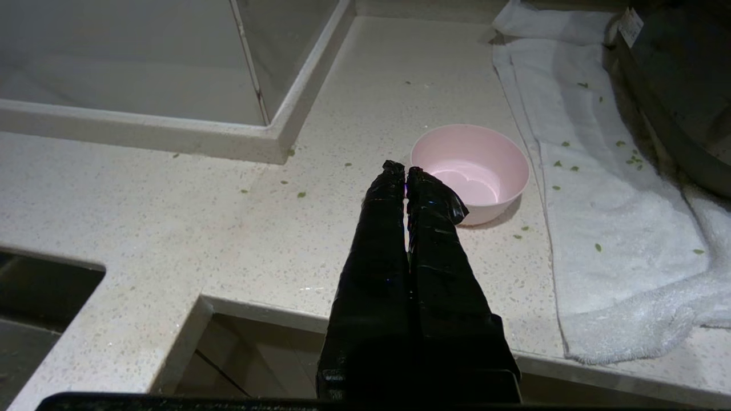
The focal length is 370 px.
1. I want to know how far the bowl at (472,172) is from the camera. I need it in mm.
Estimated at 436 mm.
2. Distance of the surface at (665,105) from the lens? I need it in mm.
Its depth is about 396 mm.
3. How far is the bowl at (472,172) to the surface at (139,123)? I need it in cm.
About 40 cm.
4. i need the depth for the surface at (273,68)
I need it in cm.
About 42 cm.
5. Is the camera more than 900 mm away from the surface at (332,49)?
no
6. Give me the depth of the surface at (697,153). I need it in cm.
Looks like 36 cm.
